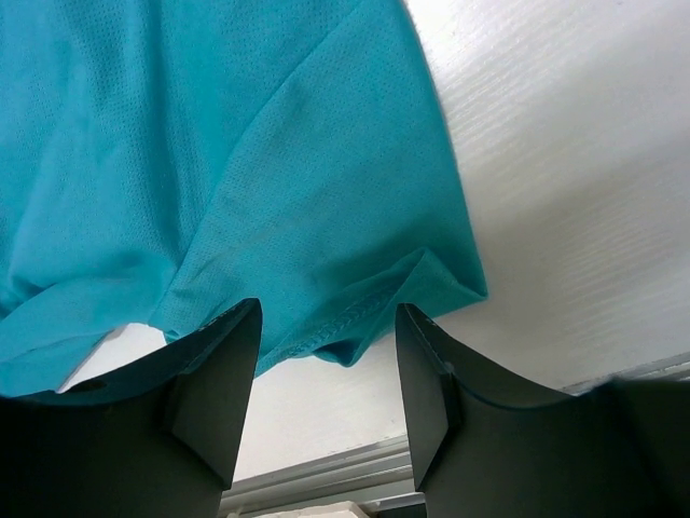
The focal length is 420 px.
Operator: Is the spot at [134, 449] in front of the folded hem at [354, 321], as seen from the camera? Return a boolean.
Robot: true
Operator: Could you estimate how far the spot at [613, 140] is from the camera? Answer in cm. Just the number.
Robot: 12.6
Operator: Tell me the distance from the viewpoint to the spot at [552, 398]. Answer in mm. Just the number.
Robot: 65
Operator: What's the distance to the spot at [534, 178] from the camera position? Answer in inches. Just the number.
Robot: 5.4
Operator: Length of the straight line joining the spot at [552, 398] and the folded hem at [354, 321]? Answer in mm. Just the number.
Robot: 116
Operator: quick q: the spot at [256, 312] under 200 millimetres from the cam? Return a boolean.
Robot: true
